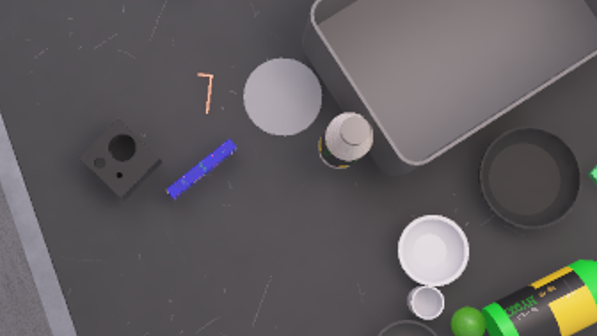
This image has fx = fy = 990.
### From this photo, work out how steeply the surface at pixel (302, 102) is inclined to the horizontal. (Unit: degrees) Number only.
0

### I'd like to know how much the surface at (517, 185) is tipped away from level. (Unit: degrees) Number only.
0

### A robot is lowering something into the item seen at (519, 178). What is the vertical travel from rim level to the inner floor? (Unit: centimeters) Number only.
2.6

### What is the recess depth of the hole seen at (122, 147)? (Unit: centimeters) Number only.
3.4

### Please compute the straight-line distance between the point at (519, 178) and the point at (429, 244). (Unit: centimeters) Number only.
13.4

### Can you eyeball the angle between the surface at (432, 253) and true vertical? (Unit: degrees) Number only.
90

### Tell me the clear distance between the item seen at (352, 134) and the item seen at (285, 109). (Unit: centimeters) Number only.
1.8

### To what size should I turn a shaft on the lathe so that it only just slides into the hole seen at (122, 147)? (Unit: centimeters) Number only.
3.2

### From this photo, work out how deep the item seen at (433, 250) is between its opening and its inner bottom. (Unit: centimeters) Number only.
2.2

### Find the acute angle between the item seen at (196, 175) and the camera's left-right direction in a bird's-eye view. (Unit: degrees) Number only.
39

